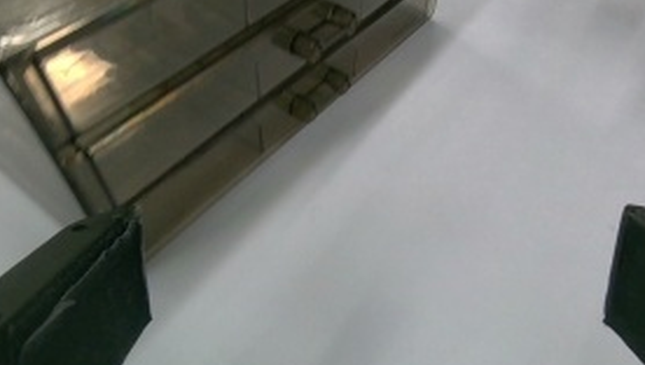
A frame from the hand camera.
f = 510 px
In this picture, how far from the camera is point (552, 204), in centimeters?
Maybe 23.1 cm.
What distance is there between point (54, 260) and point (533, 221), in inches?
Roughly 8.0 in.
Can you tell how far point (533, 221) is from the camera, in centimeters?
It's about 22.5 cm away.
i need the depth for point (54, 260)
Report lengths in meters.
0.073 m or so.
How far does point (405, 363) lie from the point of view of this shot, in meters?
About 0.183 m.
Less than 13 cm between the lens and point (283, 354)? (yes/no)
No
